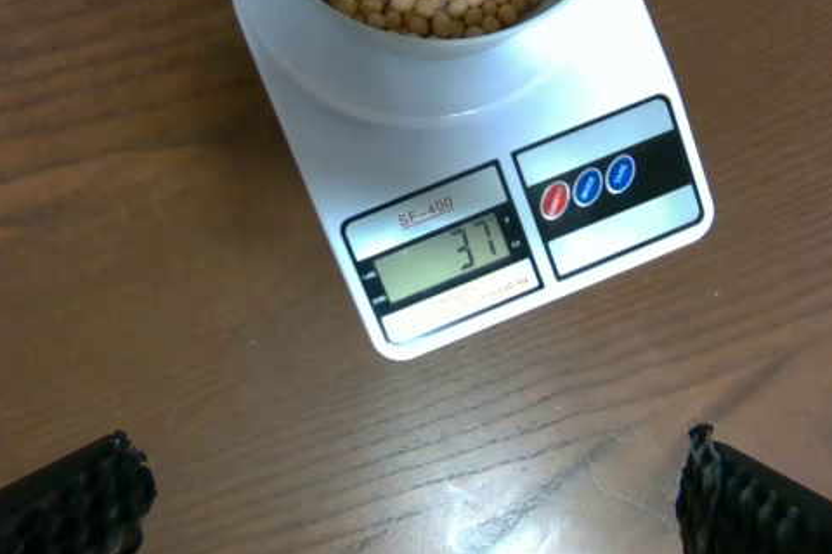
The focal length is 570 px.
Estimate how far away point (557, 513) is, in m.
0.244
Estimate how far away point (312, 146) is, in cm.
21.8
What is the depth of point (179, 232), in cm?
23.7
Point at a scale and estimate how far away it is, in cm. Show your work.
Location: (500, 161)
Opposite edges: (299, 170), (653, 27)
Size in pixels = √((653 - 299)² + (170 - 27)²) = 382 px
Real size ≈ 15.1 cm
Depth = focal length × real size / size in pixels = 570 × 15.1 / 382 = 22.5 cm
